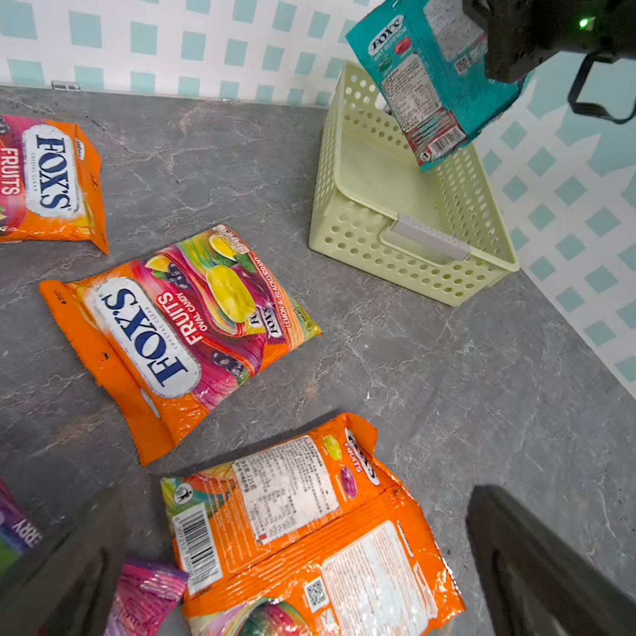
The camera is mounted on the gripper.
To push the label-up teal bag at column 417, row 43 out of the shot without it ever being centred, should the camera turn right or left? left
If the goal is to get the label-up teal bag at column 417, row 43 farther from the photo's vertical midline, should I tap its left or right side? left
